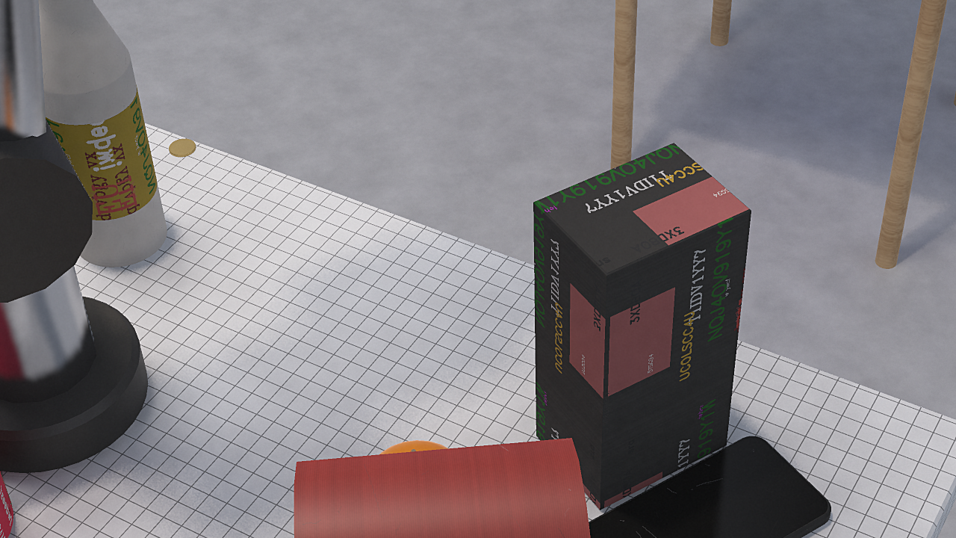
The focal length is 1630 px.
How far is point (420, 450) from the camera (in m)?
0.851
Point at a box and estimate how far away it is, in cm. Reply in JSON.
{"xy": [638, 318], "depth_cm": 80.5}
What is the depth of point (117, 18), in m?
2.627
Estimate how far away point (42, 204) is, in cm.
81.8
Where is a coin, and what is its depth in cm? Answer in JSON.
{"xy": [182, 147], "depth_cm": 113.5}
